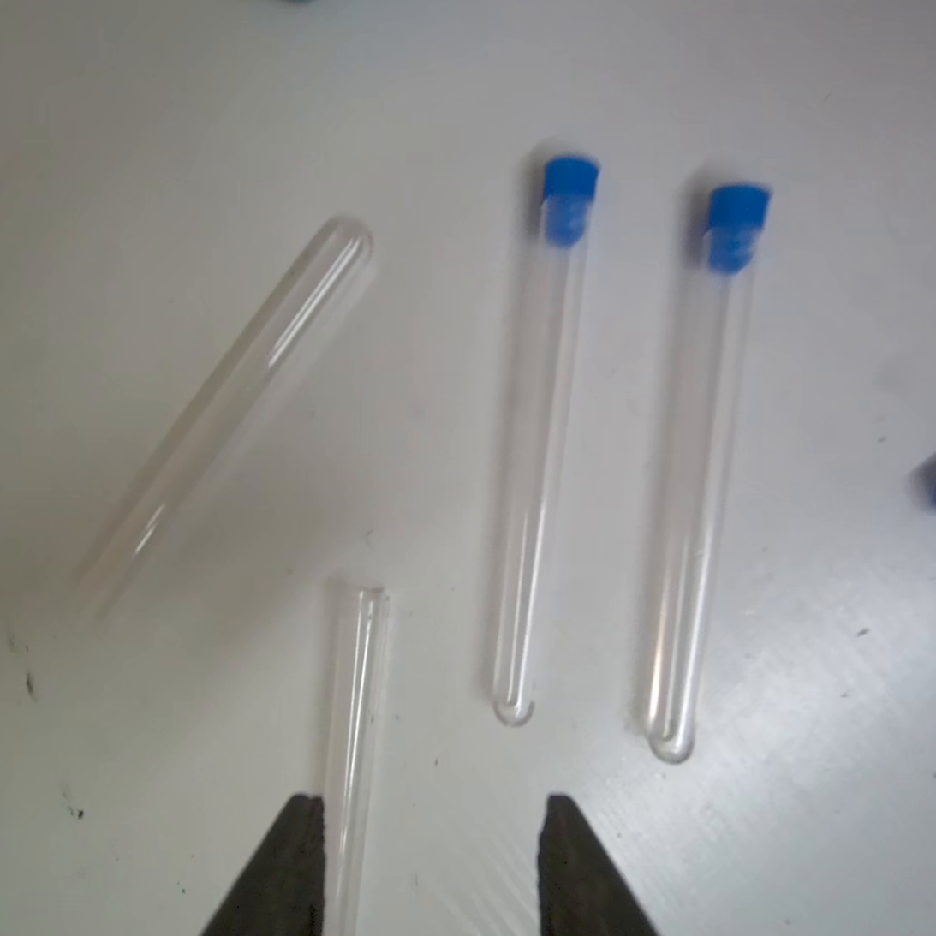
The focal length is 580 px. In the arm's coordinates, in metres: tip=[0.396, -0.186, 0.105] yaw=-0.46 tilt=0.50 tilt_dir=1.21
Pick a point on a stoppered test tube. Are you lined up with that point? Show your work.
Stoppered test tube: at (721, 275)
Going straight down, the gripper lands at: (447, 674)
Offset right in the image ~ 0.087 m
Offset up in the image ~ 0.118 m
Image right, in the arm's axes = (cos(yaw), sin(yaw)) = (cos(-0.46), sin(-0.46)) = (0.896, -0.444)
Image up, in the arm's axes = (-sin(yaw), cos(yaw)) = (0.444, 0.896)
Move = offset right * image right + offset up * image up = 0.087 * (0.896, -0.444) + 0.118 * (0.444, 0.896) = (0.130, 0.067) m
Target = tip + move = (0.396, -0.186) + (0.130, 0.067) = (0.526, -0.119) m
Distance to move = sqrt(0.130**2 + 0.067**2) = 0.146 m
Lined up (within 0.02 m)? 0.146 >= 0.02, so no
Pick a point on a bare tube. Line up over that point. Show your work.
Bare tube: at (265, 360)
Going straight down, the gripper lands at: (447, 674)
Offset right in the image ~ -0.058 m
Offset up in the image ~ 0.096 m
Image right, in the arm's axes = (cos(yaw), sin(yaw)) = (cos(-0.46), sin(-0.46)) = (0.896, -0.444)
Image up, in the arm's axes = (-sin(yaw), cos(yaw)) = (0.444, 0.896)
Move = offset right * image right + offset up * image up = -0.058 * (0.896, -0.444) + 0.096 * (0.444, 0.896) = (-0.009, 0.112) m
Target = tip + move = (0.396, -0.186) + (-0.009, 0.112) = (0.387, -0.074) m
Distance to move = sqrt((-0.009)**2 + 0.112**2) = 0.112 m
Lined up before the move (within 0.02 m)? 0.112 >= 0.02, so no
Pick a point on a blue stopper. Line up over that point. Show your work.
Blue stopper: at (573, 171)
Going straight down, the gripper lands at: (447, 674)
Offset right in the image ~ 0.040 m
Offset up in the image ~ 0.145 m
Image right, in the arm's axes = (cos(yaw), sin(yaw)) = (cos(-0.46), sin(-0.46)) = (0.896, -0.444)
Image up, in the arm's axes = (-sin(yaw), cos(yaw)) = (0.444, 0.896)
Move = offset right * image right + offset up * image up = 0.040 * (0.896, -0.444) + 0.145 * (0.444, 0.896) = (0.100, 0.112) m
Target = tip + move = (0.396, -0.186) + (0.100, 0.112) = (0.496, -0.074) m
Distance to move = sqrt(0.100**2 + 0.112**2) = 0.150 m
Lined up before the move (within 0.02 m)? 0.150 >= 0.02, so no
